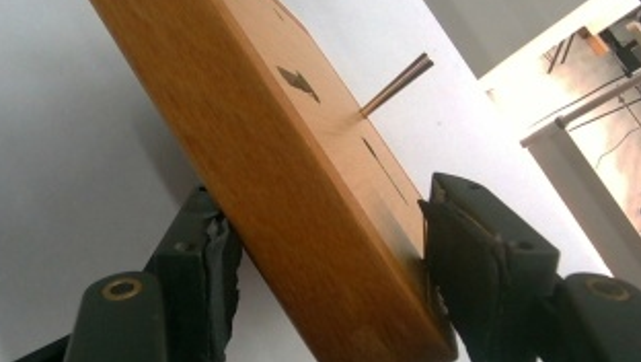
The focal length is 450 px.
Guess how far pixel [214, 134] is from the lens. A rough figure will do. Spell it out. Answer: three inches
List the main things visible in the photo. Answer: wooden block, metal peg, gripper fingers, white surface
Which is closer to the camera if you compare pixel [264, 326] and the board at pixel [274, 145]? Answer: the board at pixel [274, 145]
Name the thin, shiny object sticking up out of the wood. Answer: a metal peg or pin
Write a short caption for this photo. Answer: Robot gripper around a wooden block
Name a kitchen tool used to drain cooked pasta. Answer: a colander
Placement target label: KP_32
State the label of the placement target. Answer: The placement target is labelled KP_32.
